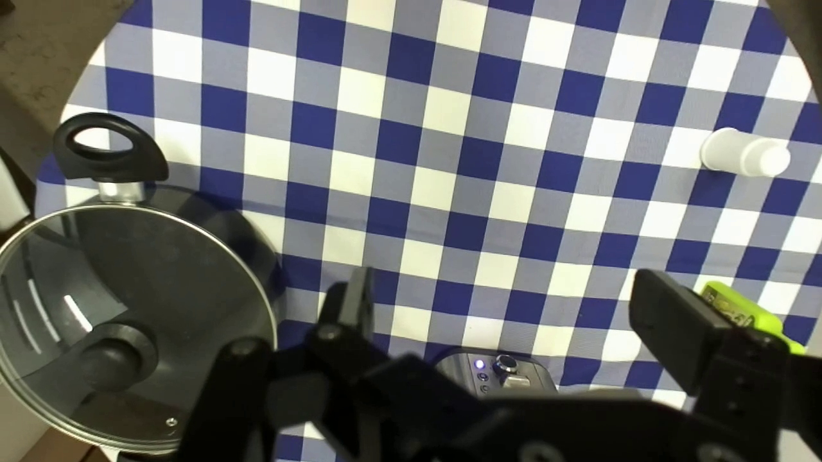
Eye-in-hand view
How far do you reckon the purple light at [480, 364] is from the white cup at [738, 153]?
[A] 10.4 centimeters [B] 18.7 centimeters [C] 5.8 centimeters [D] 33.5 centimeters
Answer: [D]
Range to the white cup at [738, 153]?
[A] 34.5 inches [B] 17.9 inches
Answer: [B]
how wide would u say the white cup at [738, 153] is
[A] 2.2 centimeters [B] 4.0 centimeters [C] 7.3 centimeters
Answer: [B]
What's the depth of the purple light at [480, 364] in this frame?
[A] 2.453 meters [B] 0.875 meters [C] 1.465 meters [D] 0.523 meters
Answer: [D]
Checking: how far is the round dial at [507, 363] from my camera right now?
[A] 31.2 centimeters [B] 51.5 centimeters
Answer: [B]
